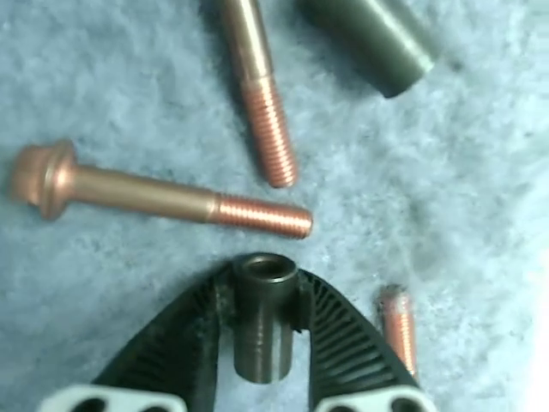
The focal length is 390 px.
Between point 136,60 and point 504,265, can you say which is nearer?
point 136,60

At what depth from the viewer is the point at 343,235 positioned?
12.0 cm

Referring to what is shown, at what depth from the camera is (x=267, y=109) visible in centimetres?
9.8

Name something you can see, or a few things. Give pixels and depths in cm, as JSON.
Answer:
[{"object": "sleeve", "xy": [262, 318], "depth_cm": 10.6}]

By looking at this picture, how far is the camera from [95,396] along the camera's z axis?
70 mm

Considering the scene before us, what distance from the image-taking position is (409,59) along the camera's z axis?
94 mm

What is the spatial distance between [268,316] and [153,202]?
0.043 m

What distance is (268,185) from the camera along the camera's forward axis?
4.40 inches

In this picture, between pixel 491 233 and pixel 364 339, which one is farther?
pixel 491 233

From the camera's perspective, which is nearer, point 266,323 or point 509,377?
point 266,323

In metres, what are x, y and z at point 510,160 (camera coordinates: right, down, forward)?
(0.071, -0.014, 0.121)

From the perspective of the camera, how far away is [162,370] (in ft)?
0.268

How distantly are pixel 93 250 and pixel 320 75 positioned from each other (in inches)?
3.13

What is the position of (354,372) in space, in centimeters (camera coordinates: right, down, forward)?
(1.5, 3.6, 8.4)

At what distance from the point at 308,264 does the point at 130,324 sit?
0.057m

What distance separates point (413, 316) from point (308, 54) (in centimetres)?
8.8

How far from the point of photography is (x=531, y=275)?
5.35 inches

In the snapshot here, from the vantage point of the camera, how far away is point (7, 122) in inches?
3.79
